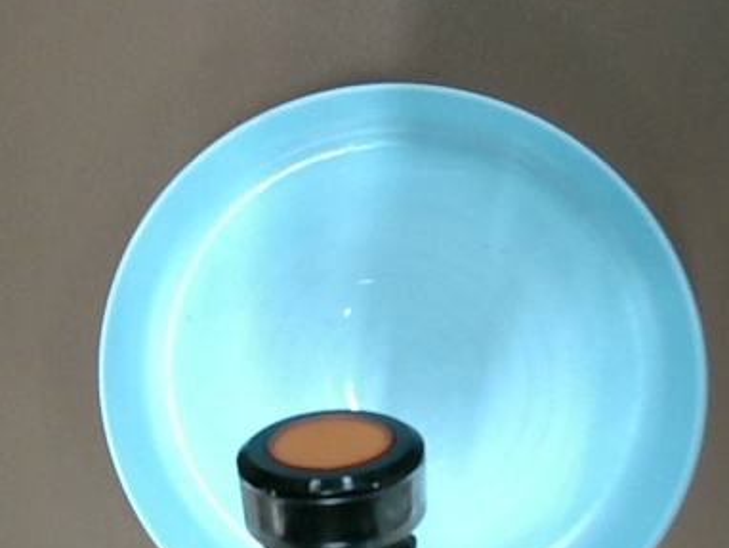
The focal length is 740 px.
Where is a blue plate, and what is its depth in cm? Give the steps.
Location: (409, 251)
Edge pixels: (108, 310), (704, 400)
Apparent size = √((704 - 108)² + (400 - 310)²) = 603 px
True size ≈ 18.2 cm
Depth = focal length × true size / apparent size = 740 × 18.2 / 603 = 22.3 cm
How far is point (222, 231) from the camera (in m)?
0.23
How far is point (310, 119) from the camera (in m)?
0.21
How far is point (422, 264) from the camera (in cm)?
22.8
